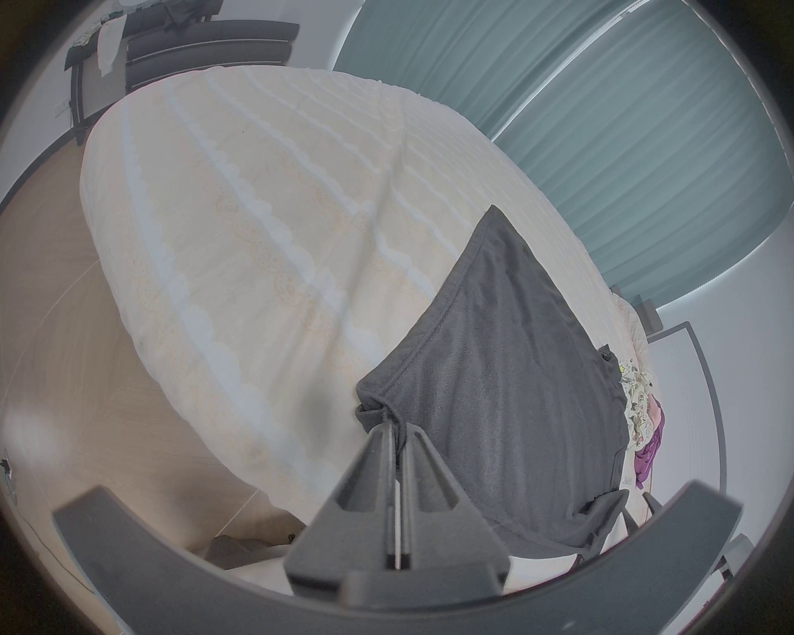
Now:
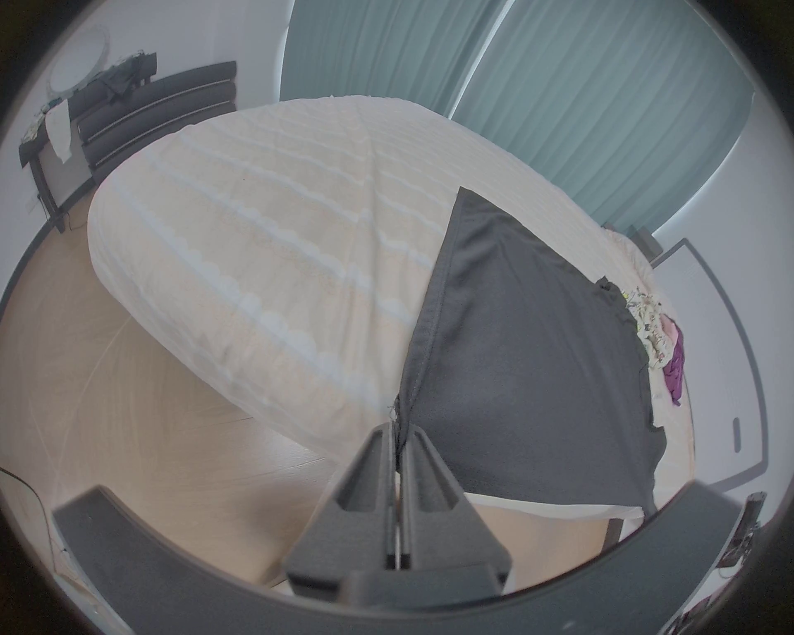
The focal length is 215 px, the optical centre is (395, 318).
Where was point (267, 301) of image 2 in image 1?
[198, 292]
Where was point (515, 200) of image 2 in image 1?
[539, 241]
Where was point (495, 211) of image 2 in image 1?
[520, 245]
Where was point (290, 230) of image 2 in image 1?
[265, 203]
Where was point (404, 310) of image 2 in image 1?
[377, 349]
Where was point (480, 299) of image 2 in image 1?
[479, 355]
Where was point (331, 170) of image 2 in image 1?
[347, 147]
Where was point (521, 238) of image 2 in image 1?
[540, 286]
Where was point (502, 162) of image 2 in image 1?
[533, 199]
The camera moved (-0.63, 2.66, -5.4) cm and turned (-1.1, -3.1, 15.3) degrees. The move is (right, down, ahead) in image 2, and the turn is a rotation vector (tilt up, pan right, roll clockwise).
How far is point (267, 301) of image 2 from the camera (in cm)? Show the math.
Match in image 1: (198, 292)
Lens distortion: too large to triangulate
Depth by eye ≈ 15.9 cm
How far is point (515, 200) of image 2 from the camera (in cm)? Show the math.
Match in image 1: (539, 241)
Lens distortion: too large to triangulate
Depth by eye ≈ 46.5 cm
